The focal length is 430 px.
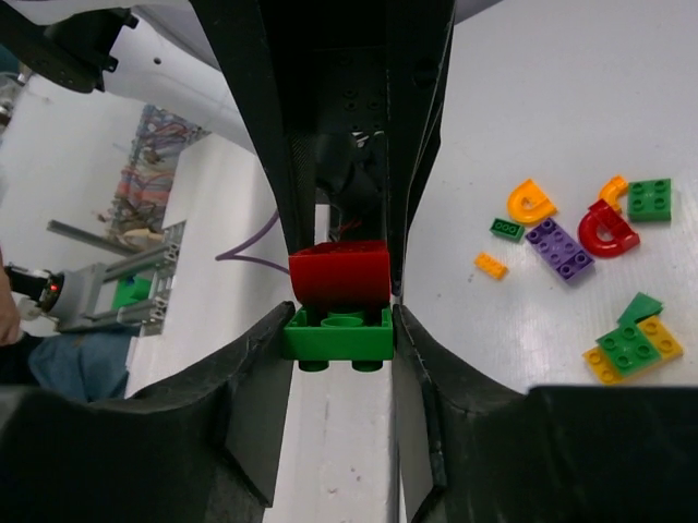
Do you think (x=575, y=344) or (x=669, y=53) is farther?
(x=669, y=53)

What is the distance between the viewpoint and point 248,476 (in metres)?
0.084

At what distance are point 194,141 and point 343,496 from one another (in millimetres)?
855

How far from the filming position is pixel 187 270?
824 millimetres

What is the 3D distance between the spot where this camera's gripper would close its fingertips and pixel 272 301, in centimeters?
52.5

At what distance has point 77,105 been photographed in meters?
2.150

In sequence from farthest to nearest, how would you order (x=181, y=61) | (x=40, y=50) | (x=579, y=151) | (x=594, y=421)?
(x=579, y=151) > (x=181, y=61) > (x=40, y=50) > (x=594, y=421)

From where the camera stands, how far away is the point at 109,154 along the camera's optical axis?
7.073ft

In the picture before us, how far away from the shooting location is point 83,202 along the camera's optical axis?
198.3cm

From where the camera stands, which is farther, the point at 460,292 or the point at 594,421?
the point at 460,292

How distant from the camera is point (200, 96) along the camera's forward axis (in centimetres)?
41.5

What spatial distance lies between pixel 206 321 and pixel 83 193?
5.533ft

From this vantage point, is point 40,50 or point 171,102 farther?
point 171,102

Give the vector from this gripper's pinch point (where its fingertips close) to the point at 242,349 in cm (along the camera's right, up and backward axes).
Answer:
(-2.2, -0.3, 4.9)

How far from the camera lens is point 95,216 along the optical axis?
1989 millimetres

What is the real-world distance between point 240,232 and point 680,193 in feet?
2.057

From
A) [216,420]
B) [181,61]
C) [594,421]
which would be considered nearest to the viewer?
[594,421]

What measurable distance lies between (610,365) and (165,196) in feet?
6.546

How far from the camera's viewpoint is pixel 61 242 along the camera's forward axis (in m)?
1.858

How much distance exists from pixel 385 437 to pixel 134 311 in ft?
2.062

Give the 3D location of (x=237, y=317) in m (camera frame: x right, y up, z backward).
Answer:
(-0.195, -0.094, -0.691)

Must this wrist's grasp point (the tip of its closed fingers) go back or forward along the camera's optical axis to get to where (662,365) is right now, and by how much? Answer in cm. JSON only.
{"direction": "forward", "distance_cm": 18.8}

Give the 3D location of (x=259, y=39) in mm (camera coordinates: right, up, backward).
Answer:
(-30, 67, -129)

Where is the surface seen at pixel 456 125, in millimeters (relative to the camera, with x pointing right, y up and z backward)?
(127, 172, -551)

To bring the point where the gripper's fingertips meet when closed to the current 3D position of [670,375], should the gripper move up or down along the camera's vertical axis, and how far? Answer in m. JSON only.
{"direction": "down", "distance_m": 0.073}

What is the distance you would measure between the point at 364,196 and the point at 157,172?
182.1 cm

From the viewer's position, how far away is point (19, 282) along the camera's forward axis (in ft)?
2.976
